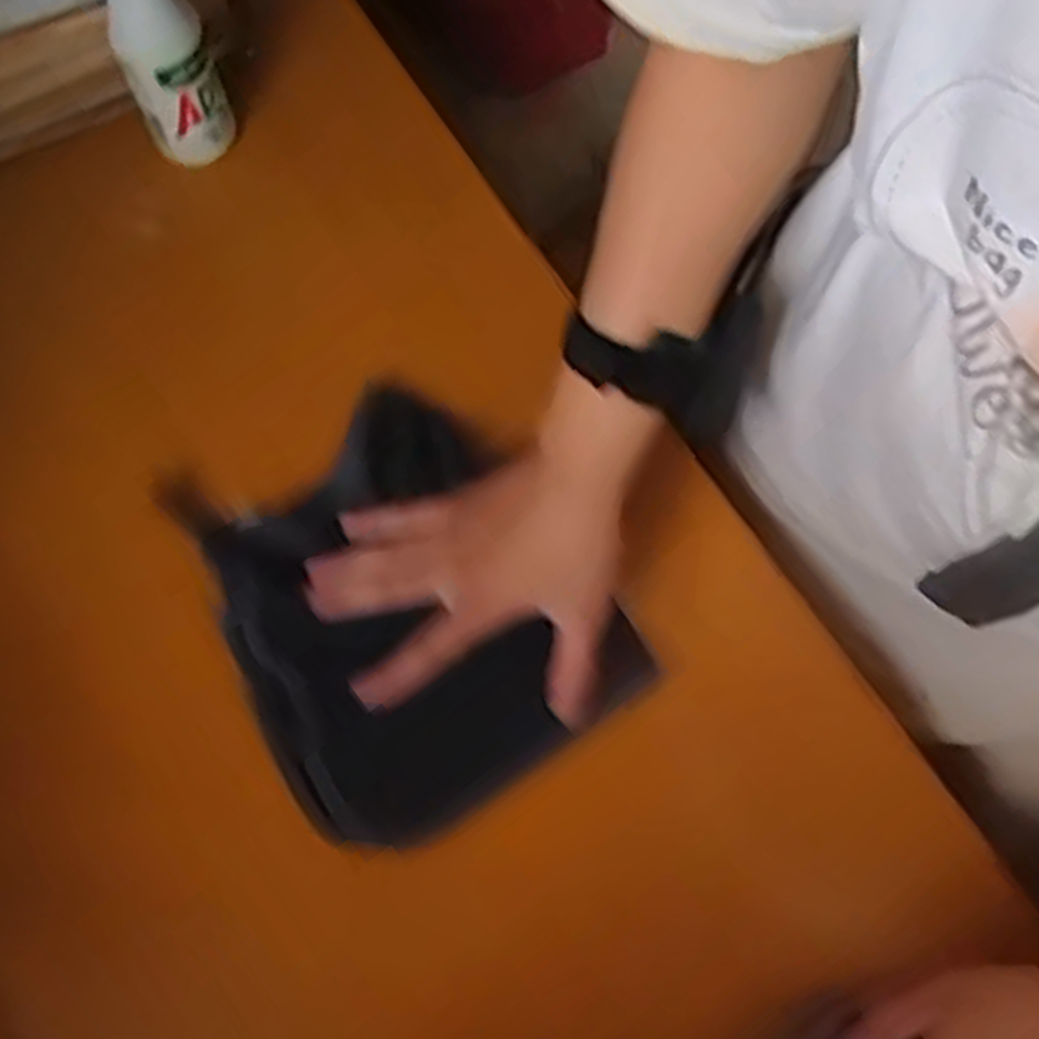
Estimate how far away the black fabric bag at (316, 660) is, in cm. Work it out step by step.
Edge pixels: (365, 391), (547, 758)
Actual size ≈ 21.1 cm
Apparent size = √((547 − 365)² + (758 − 391)²) = 410 px
Focal length ≈ 1100 px
Distance = focal length × actual size ÷ apparent size = 1100 × 21.1 ÷ 410 = 56.6 cm
